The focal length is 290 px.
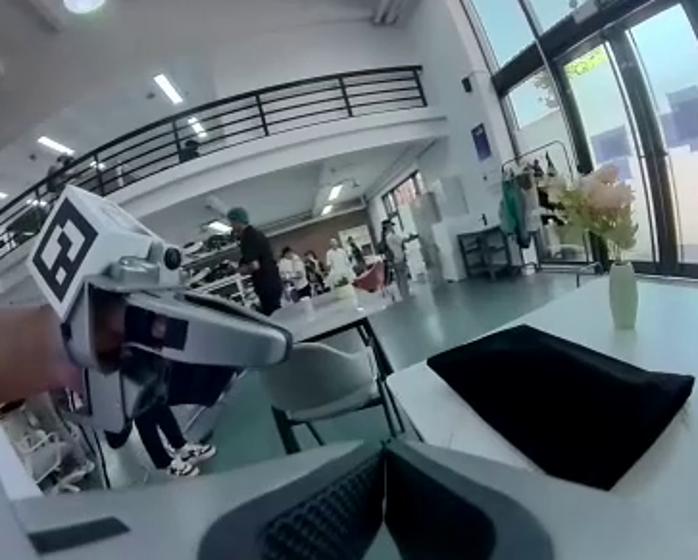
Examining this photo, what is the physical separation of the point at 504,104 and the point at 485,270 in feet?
7.881

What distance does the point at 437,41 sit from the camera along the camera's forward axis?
3601mm

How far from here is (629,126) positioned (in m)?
1.813

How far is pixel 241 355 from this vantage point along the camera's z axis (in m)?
0.175

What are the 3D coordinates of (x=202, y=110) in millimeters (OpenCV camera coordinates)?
(-2166, -2449, 3790)

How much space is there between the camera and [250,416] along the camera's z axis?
227.6cm

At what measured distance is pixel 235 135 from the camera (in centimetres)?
390.9

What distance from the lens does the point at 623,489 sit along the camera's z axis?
0.163 meters

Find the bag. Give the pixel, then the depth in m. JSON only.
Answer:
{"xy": [562, 397], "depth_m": 0.301}

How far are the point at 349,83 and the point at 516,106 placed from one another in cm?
248.8

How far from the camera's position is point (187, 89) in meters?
3.851

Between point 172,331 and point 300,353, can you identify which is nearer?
point 172,331

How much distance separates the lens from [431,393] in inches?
18.40

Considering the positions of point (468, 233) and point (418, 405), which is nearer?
point (418, 405)

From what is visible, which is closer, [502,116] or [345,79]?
[502,116]

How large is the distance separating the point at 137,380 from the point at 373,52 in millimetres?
5586

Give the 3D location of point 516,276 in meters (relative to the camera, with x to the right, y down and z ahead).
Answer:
(2.267, -0.073, 3.566)

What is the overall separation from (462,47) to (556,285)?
338.9 centimetres
